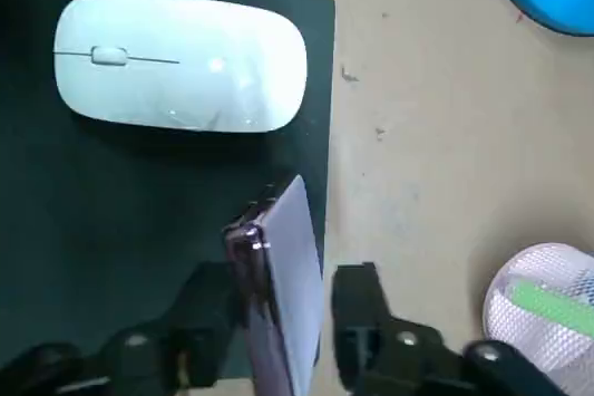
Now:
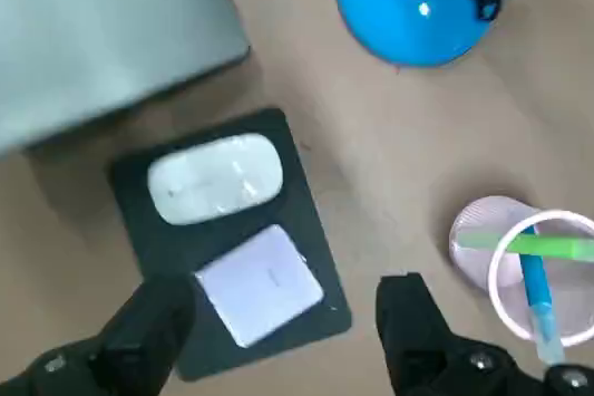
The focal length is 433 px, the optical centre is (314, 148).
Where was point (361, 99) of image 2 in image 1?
[455, 38]
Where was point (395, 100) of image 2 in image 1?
[499, 60]
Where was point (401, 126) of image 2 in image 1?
[492, 102]
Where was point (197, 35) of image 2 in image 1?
out of view
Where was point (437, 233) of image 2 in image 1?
[476, 272]
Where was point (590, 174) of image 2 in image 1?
out of view
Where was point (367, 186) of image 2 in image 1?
[411, 170]
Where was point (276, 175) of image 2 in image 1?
[292, 99]
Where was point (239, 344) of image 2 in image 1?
hidden
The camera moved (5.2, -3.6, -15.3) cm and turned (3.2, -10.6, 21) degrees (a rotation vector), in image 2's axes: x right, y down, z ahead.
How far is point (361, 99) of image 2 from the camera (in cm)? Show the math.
Same point in image 1: (455, 38)
Lens distortion: small
Without the rotation = (455, 38) rotated by (-3.2, 10.6, -21) degrees = (496, -4)
Disparity in x = 496 - 361 = 135 px
Pixels from centre = 496 - 314 = 182 px
Depth = (focal length * move right - pixels from centre * move ahead) / disparity = (433 * 5.2 - 182 * (-15.3)) / 135 = (2251.6 - (-2784.6)) / 135 = 5036.2 / 135 = 37.3 cm
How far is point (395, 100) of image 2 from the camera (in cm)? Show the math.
Same point in image 1: (499, 60)
Lens distortion: small
Without the rotation = (499, 60) rotated by (-3.2, 10.6, -21) degrees = (552, -3)
Disparity in x = 552 - 395 = 157 px
Pixels from centre = 552 - 314 = 238 px
Depth = (focal length * move right - pixels from centre * move ahead) / disparity = (433 * 5.2 - 238 * (-15.3)) / 157 = (2251.6 - (-3641.4)) / 157 = 5893 / 157 = 37.5 cm
